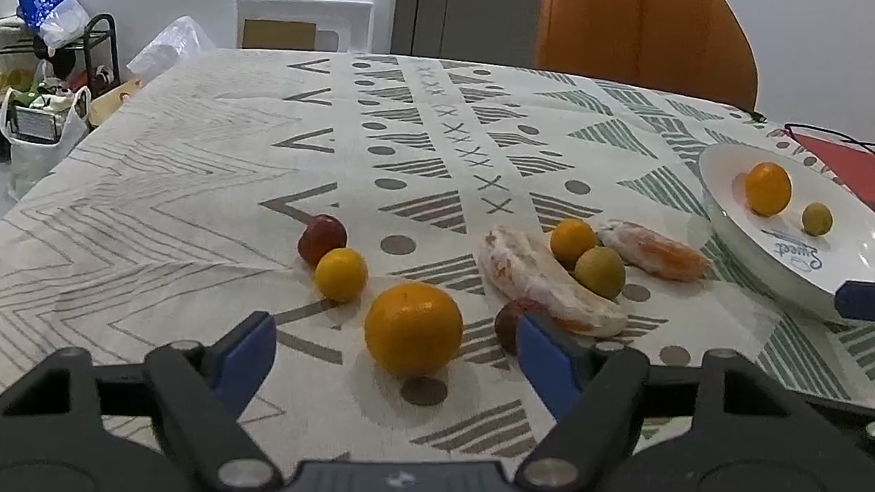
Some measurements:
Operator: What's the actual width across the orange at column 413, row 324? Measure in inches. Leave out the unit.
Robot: 1.5
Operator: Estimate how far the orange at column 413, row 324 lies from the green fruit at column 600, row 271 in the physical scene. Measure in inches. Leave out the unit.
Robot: 4.4
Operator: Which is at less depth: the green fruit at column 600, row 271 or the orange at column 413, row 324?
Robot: orange
